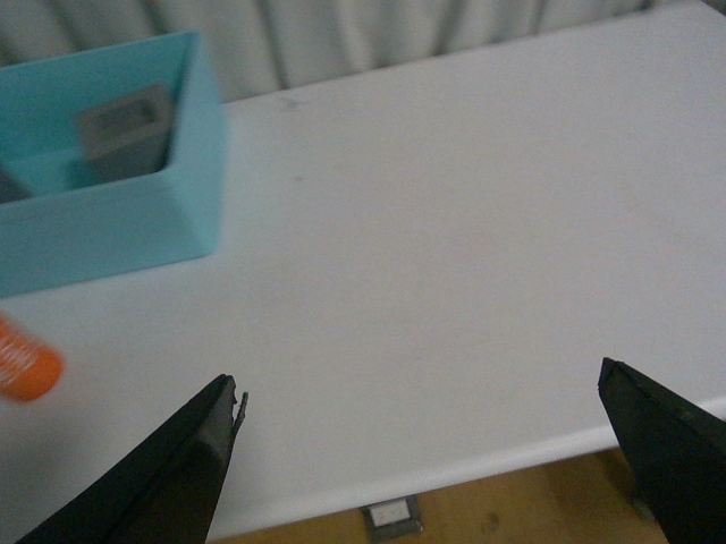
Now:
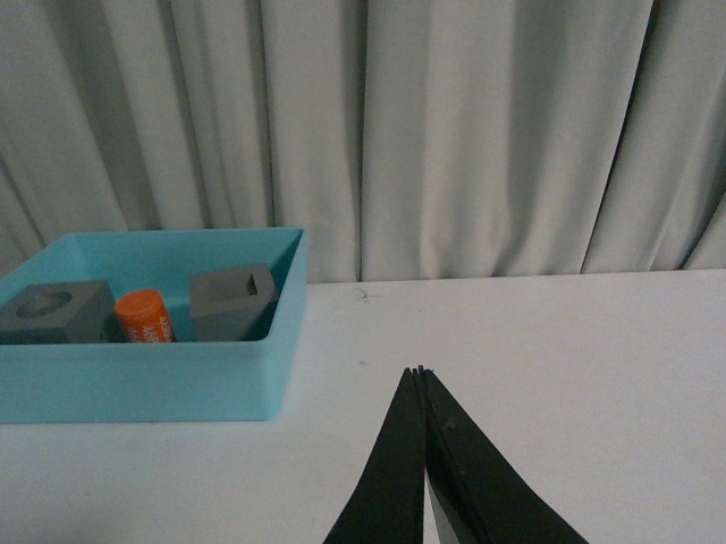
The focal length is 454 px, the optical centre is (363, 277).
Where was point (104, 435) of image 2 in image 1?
[39, 304]
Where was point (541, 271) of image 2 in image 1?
[488, 39]
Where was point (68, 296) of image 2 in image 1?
out of view
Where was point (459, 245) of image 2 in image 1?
[390, 22]
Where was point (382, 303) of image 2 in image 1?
[312, 109]
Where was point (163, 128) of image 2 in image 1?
out of view
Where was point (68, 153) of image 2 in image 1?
out of view
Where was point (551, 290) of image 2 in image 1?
[499, 61]
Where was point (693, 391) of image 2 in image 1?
[646, 144]
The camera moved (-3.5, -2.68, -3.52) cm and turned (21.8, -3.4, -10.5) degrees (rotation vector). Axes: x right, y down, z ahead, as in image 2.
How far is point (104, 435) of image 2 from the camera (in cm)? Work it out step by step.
In image 1: (39, 304)
Lens distortion: small
With the camera's turn undone = (39, 304) rotated by (-21.8, 3.4, 10.5) degrees = (41, 422)
Parallax in x = 41 - 104 = -63 px
Pixels from centre = 41 - 363 = -322 px
Depth = (focal length × move right - pixels from centre × move ahead) / parallax = (454 × (-3.5) - (-322) × (-3.52)) / (-63) = (-1589 - 1133.44) / (-63) = -2722.44 / (-63) = 43.2 cm
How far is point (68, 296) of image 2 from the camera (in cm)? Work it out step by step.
In image 1: out of view, so can't triangulate
Depth by eye ≈ 48.8 cm
